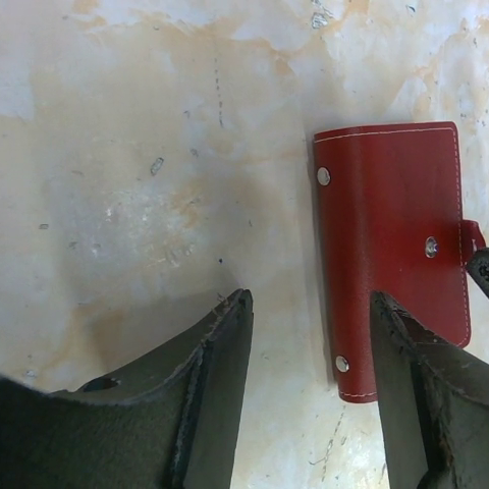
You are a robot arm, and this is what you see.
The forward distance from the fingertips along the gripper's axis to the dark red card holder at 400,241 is 1.3 in.
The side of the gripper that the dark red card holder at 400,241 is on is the right.
